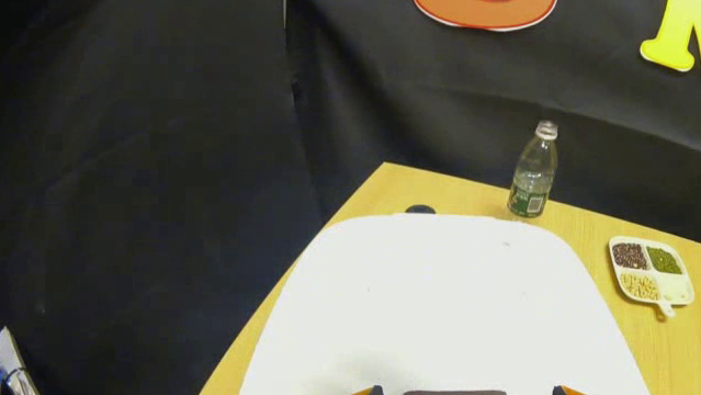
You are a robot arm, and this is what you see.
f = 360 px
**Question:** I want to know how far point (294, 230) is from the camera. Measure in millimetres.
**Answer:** Approximately 888 millimetres.

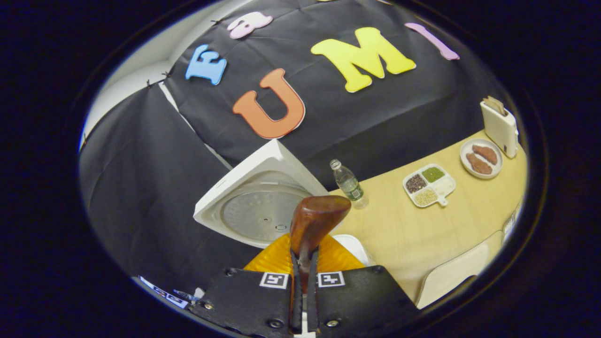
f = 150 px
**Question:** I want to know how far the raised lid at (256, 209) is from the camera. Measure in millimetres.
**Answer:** Approximately 230 millimetres.

